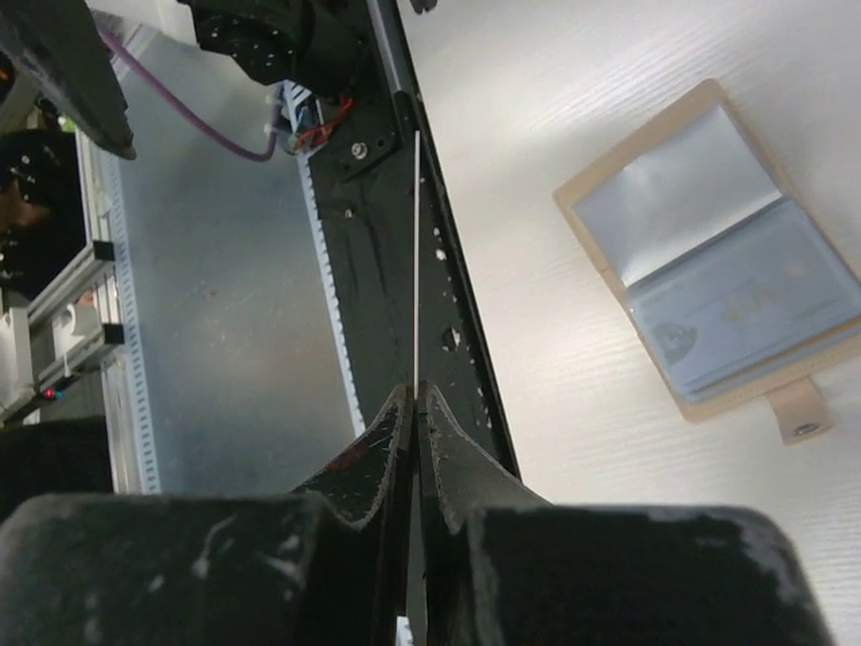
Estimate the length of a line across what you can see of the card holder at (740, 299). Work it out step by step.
True span ≈ 15.5 cm
Edges: (640, 129), (791, 382)
Apparent span = sqrt((791 - 640)^2 + (382 - 129)^2) = 295 px
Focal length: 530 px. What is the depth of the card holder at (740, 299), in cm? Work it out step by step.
Depth = focal length * true span / apparent span = 530 * 15.5 / 295 = 27.8 cm
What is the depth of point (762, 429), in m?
0.273
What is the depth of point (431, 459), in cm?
9.2
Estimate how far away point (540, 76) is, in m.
0.354
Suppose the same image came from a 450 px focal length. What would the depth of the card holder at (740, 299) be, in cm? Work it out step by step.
Depth = focal length * true span / apparent span = 450 * 15.5 / 295 = 23.6 cm
